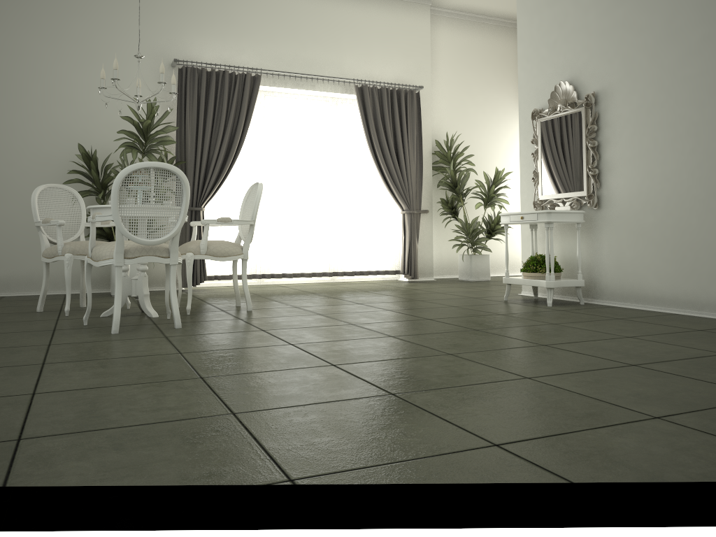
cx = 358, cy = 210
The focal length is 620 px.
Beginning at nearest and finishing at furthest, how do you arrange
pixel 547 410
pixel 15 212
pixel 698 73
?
pixel 547 410 < pixel 698 73 < pixel 15 212

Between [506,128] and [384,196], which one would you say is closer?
[384,196]

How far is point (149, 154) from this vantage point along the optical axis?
6386 mm

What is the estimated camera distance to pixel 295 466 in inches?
60.6

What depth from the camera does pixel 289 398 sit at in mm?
2207

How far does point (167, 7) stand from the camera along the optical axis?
287 inches

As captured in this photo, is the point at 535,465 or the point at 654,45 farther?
the point at 654,45

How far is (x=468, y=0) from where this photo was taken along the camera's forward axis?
888 cm

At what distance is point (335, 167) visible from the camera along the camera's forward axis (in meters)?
8.05

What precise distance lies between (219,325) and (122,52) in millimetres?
4305

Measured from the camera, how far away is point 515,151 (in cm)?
966

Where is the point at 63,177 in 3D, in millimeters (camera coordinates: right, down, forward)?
(-3229, -353, 6764)

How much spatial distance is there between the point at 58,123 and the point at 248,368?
5184mm

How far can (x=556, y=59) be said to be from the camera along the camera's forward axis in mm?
5837

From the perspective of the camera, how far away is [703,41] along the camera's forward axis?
4.46m

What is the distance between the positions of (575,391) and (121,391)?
1.69 meters

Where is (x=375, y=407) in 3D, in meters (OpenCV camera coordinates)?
(0.06, 0.66, 2.07)

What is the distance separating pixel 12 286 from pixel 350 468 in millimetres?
6173

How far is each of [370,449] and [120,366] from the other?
1577 mm

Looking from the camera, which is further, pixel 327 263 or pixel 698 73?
pixel 327 263

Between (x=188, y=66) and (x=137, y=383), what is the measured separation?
210 inches

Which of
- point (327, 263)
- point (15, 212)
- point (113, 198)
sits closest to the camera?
point (113, 198)

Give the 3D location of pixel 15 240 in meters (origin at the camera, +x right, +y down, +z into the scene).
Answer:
(-3.64, 0.33, 6.55)
